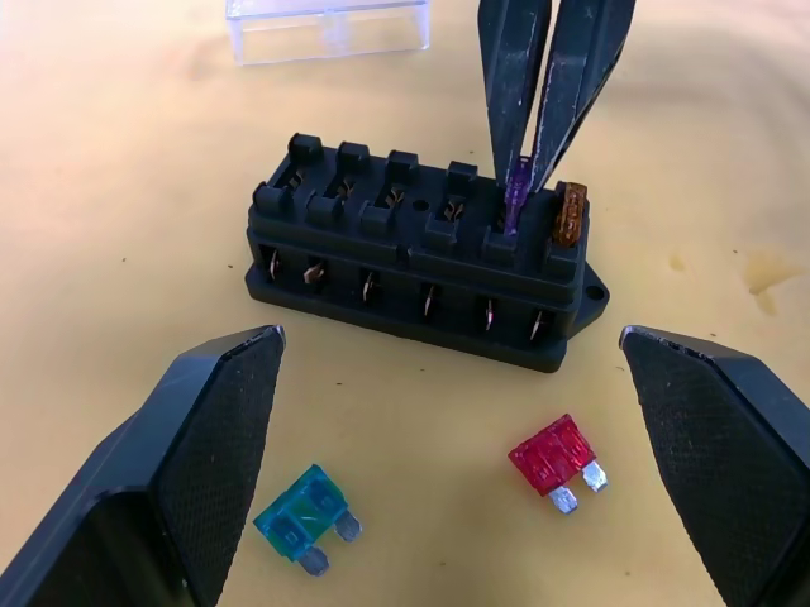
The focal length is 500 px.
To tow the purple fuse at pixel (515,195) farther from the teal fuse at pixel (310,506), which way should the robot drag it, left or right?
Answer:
right
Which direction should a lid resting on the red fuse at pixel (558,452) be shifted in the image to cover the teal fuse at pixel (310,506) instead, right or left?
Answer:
left
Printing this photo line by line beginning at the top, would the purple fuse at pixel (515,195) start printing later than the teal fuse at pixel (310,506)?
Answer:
no
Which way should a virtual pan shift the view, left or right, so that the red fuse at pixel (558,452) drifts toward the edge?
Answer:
left
